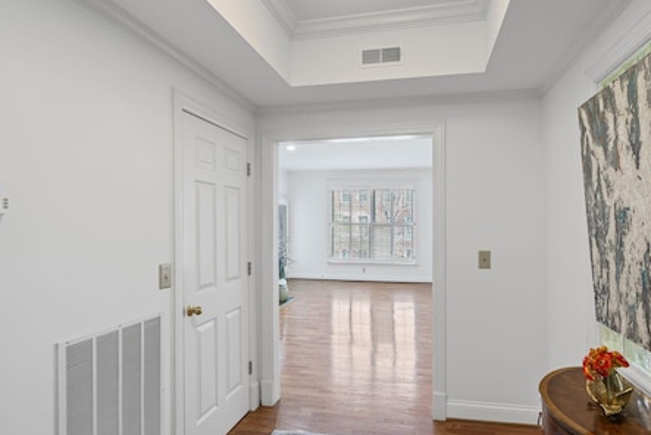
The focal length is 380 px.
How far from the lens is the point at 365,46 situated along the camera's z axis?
2515mm

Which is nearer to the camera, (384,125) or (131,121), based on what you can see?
(131,121)

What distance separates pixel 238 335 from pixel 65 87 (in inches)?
73.9

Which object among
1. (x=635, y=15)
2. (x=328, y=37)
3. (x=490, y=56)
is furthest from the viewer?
(x=328, y=37)

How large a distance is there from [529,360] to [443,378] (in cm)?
62

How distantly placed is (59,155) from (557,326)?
8.96 ft

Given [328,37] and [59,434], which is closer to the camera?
[59,434]

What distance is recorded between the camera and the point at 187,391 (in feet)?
7.34

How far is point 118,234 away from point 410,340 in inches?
147

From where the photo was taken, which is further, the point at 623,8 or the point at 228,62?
the point at 228,62

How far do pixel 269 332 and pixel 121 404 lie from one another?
55.3 inches

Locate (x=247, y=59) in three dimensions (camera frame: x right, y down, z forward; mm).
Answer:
(-422, -878, 2251)

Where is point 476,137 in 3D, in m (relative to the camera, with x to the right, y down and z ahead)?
(1.10, -0.57, 2.72)

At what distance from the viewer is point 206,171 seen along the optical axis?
2.48 m

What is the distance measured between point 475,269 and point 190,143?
207 centimetres

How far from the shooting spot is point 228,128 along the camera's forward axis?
2.70m

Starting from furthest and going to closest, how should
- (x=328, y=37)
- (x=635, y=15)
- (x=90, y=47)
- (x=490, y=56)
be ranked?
1. (x=328, y=37)
2. (x=490, y=56)
3. (x=90, y=47)
4. (x=635, y=15)

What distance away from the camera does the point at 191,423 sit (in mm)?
2260

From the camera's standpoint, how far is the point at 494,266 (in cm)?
266

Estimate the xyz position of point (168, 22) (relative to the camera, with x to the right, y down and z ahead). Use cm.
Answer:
(-71, -89, 190)

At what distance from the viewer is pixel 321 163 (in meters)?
8.26

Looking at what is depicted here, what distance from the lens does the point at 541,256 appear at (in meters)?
2.56

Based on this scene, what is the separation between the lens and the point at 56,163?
1.54 m
